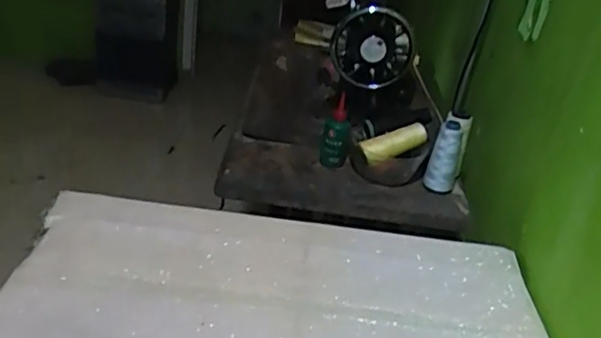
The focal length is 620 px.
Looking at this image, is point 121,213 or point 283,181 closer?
point 121,213

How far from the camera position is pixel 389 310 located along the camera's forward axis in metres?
0.697

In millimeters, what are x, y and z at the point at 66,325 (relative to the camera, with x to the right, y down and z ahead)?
(-236, 158, 621)

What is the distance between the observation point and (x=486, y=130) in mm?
1028

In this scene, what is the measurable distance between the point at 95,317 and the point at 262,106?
53.0cm

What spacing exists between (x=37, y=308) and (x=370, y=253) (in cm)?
38.8

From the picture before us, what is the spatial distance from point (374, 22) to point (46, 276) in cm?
58.4

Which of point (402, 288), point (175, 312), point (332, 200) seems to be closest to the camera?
point (175, 312)

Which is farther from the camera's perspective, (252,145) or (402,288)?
(252,145)

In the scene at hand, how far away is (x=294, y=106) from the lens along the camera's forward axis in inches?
43.65

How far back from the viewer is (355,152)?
0.968 m

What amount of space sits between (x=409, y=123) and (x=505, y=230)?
0.213 meters

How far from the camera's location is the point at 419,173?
94.1 cm

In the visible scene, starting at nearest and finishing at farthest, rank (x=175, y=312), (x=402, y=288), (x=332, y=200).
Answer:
(x=175, y=312), (x=402, y=288), (x=332, y=200)

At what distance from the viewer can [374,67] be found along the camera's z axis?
99.5 cm

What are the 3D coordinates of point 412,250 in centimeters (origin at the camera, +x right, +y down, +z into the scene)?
(14.3, 10.5, 78.7)

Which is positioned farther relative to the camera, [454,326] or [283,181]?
[283,181]

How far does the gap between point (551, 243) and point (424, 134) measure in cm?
27.5

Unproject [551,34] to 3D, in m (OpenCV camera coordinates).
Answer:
(0.339, -0.181, 0.832)

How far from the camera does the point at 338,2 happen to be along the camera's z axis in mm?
1184

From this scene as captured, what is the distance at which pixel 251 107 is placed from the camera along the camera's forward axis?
1.067m

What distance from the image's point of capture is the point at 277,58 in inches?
49.00

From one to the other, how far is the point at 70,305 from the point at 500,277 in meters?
0.495
